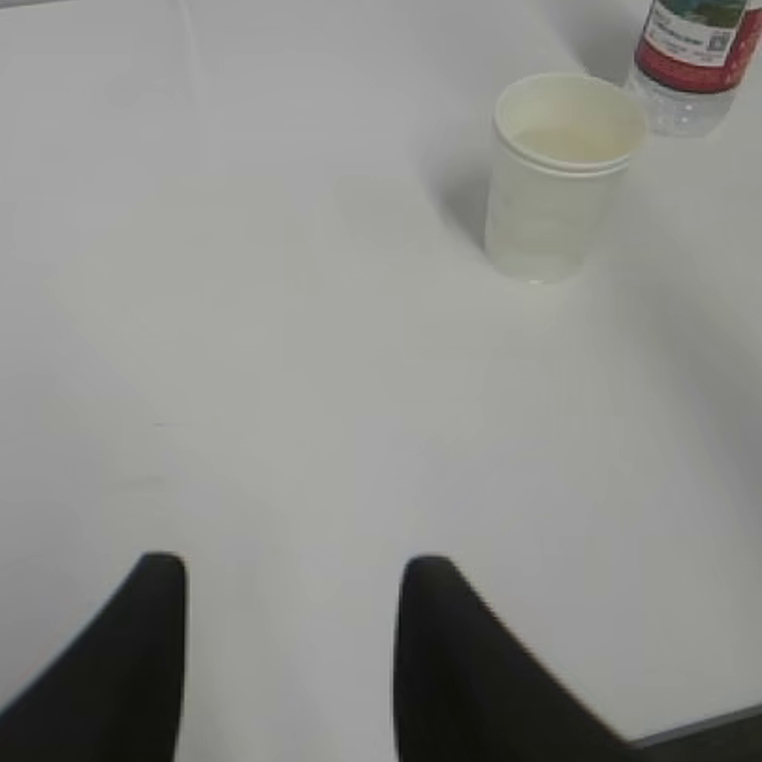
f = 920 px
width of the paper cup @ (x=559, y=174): 6.0 cm.
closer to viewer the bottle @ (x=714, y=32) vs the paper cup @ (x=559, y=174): The paper cup.
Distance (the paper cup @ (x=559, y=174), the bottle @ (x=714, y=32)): 16.3 cm.
